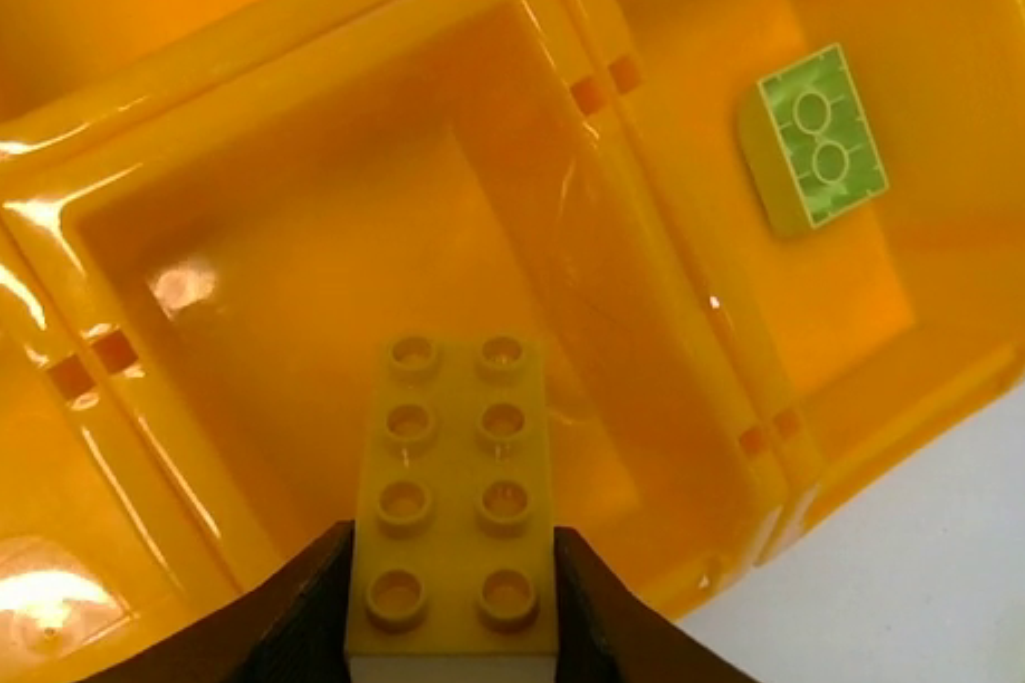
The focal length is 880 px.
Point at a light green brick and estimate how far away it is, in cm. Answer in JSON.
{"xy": [816, 139], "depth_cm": 26.3}
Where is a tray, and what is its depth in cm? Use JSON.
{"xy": [1, 164], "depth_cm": 15.8}
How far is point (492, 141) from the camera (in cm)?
23.1
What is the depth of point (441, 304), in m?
0.259
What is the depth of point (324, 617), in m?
0.119
